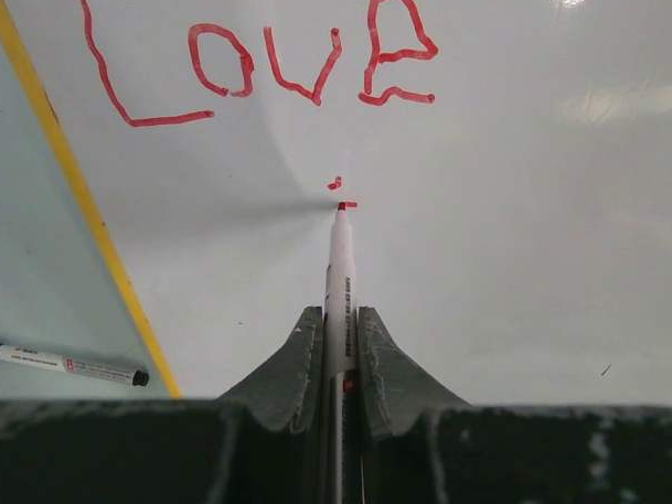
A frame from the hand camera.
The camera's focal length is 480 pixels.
1. Can you tell if point (217, 365) is closer to the camera than point (328, 119)?
No.
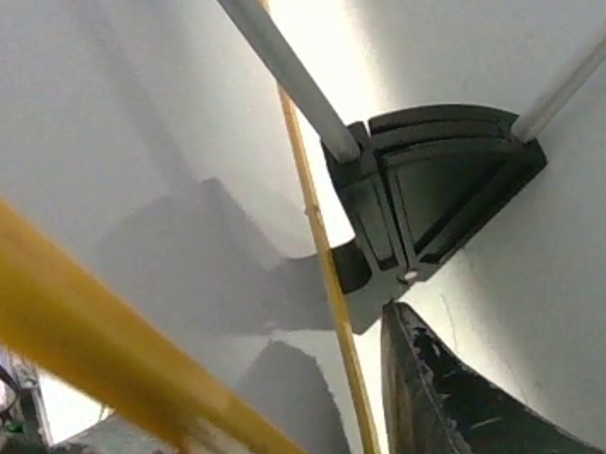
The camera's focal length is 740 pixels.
2. Can you tell if point (408, 437) is closer to the camera than point (139, 410)?
No.
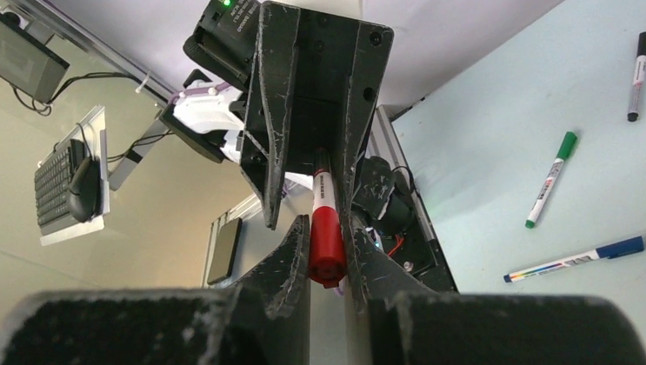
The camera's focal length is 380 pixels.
3. Can you tell if point (414, 40) is closer to the camera than point (309, 89)?
No.
